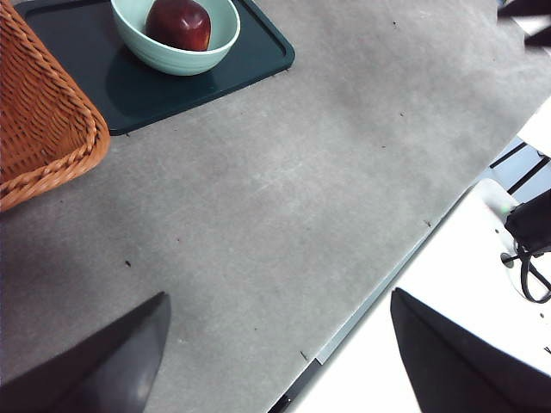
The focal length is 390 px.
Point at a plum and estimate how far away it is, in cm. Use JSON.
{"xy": [179, 23], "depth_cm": 36.3}
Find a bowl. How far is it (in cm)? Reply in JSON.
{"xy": [177, 54], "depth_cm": 34.4}
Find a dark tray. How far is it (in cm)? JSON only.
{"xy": [129, 86], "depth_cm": 37.5}
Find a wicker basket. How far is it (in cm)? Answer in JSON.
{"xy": [38, 129], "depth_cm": 30.6}
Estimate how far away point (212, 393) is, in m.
0.284
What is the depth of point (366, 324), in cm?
35.6
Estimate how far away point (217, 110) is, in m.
0.407
